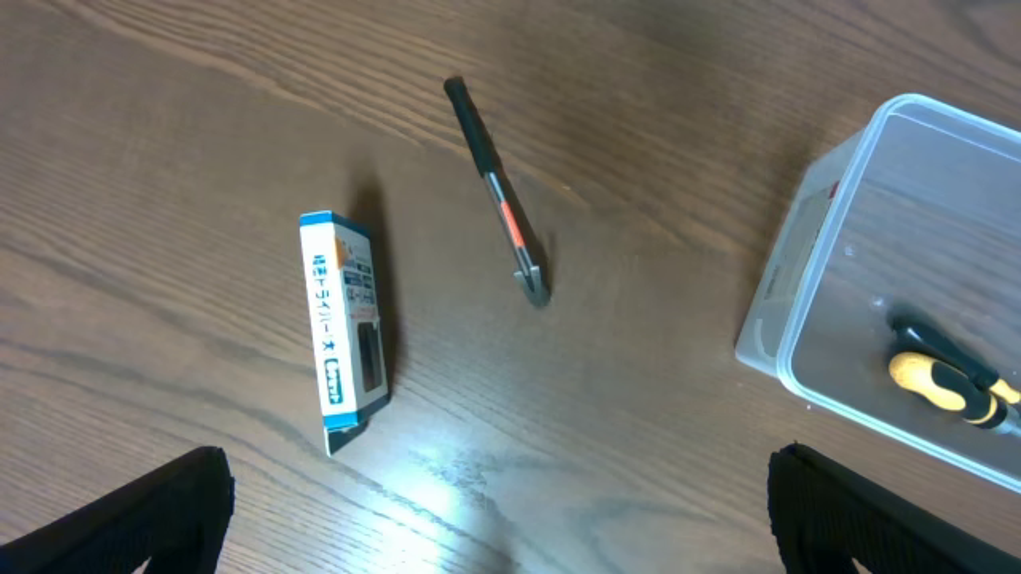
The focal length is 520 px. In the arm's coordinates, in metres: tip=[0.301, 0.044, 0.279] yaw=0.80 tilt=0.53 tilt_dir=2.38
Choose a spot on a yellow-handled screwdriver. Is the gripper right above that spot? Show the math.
Yellow-handled screwdriver: pixel (922, 375)
Where the gripper would land: (514, 363)
Gap right in the picture ~ 0.278 m
Gap up in the picture ~ -0.003 m
Picture right, in the arm's axes = (cos(yaw), sin(yaw)) = (cos(0.80), sin(0.80)) = (0.697, 0.717)
Picture up, in the arm's axes = (-sin(yaw), cos(yaw)) = (-0.717, 0.697)
Move = gap right * picture right + gap up * picture up = 0.278 * (0.697, 0.717) + (-0.003) * (-0.717, 0.697) = (0.196, 0.197) m
New position = tip + move = (0.301, 0.044) + (0.196, 0.197) = (0.497, 0.241) m
Distance to move = sqrt(0.196**2 + 0.197**2) = 0.278 m
Lined up (within 0.02 m)? 0.278 >= 0.02, so no
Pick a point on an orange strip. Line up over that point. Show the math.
Orange strip: pixel (504, 208)
Where the gripper would land: (514, 363)
Gap right in the picture ~ -0.008 m
Gap up in the picture ~ 0.113 m
Picture right, in the arm's axes = (cos(yaw), sin(yaw)) = (cos(0.80), sin(0.80)) = (0.697, 0.717)
Picture up, in the arm's axes = (-sin(yaw), cos(yaw)) = (-0.717, 0.697)
Move = gap right * picture right + gap up * picture up = -0.008 * (0.697, 0.717) + 0.113 * (-0.717, 0.697) = (-0.087, 0.073) m
New position = tip + move = (0.301, 0.044) + (-0.087, 0.073) = (0.214, 0.117) m
Distance to move = sqrt((-0.087)**2 + 0.073**2) = 0.114 m
Lined up before the move (within 0.02 m)? 0.114 >= 0.02, so no
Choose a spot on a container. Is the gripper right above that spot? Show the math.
Container: pixel (898, 238)
Where the gripper would land: (514, 363)
Gap right in the picture ~ 0.286 m
Gap up in the picture ~ 0.096 m
Picture right, in the arm's axes = (cos(yaw), sin(yaw)) = (cos(0.80), sin(0.80)) = (0.697, 0.717)
Picture up, in the arm's axes = (-sin(yaw), cos(yaw)) = (-0.717, 0.697)
Move = gap right * picture right + gap up * picture up = 0.286 * (0.697, 0.717) + 0.096 * (-0.717, 0.697) = (0.131, 0.272) m
New position = tip + move = (0.301, 0.044) + (0.131, 0.272) = (0.432, 0.316) m
Distance to move = sqrt(0.131**2 + 0.272**2) = 0.302 m
Lined up (within 0.02 m)? 0.302 >= 0.02, so no
